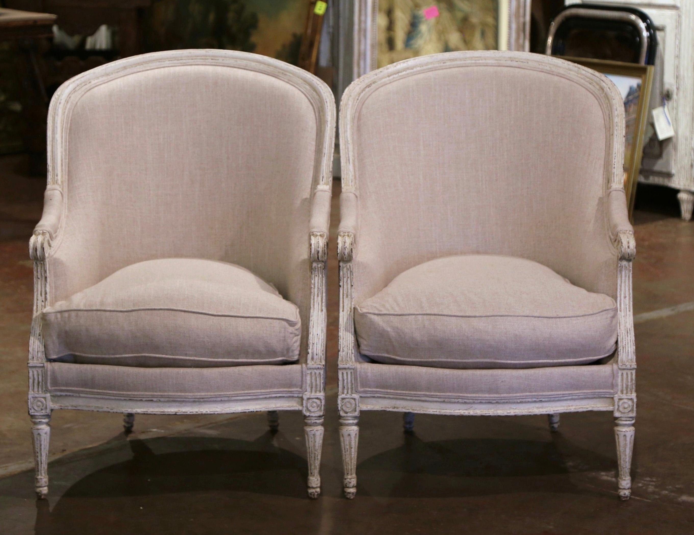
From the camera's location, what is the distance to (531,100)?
201 inches

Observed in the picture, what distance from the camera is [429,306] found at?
4434 millimetres

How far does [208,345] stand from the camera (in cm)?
437

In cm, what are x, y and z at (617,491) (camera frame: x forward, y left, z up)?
(465, -63, -52)

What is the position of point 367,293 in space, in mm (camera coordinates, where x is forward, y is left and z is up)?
(4773, -49, -63)

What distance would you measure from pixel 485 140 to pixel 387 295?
76 cm

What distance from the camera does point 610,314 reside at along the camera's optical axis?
4464mm

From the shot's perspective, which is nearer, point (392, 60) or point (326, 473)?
point (326, 473)

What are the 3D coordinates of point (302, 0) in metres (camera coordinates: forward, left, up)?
(11.12, 0.25, 1.50)

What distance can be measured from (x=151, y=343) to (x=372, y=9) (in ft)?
16.6

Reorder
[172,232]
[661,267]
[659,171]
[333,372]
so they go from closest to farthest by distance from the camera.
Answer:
[172,232] → [333,372] → [661,267] → [659,171]

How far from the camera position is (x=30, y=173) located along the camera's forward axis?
37.6 feet

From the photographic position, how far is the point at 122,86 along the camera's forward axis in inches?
199

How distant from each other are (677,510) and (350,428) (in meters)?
0.76

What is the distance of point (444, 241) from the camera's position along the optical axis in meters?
5.21

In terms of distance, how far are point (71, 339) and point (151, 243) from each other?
2.52ft

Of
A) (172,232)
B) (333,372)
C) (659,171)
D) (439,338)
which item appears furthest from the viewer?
(659,171)

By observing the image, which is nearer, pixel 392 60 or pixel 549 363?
pixel 549 363

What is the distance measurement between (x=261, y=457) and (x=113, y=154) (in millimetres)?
861

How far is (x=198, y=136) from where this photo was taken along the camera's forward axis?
16.8ft

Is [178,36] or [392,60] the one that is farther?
[178,36]

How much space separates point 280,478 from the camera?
4794mm

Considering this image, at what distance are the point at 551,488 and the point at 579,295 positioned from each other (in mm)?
479
